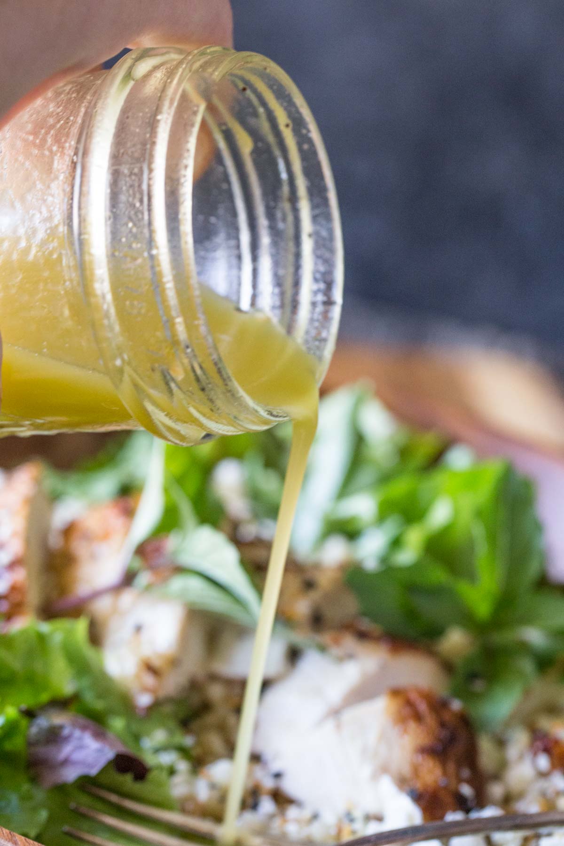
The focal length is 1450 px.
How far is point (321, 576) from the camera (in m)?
0.362
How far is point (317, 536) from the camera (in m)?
0.385
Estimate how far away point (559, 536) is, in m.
0.382
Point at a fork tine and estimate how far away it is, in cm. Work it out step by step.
Pixel: (158, 813)
Edges: (82, 787), (217, 833)
Size in pixels = √((217 − 82)² + (833 − 787)²) = 143 px
Physical size ≈ 2.9 cm
Distance from the camera = focal length × physical size ÷ size in pixels = 1450 × 2.9 ÷ 143 = 29.4 cm
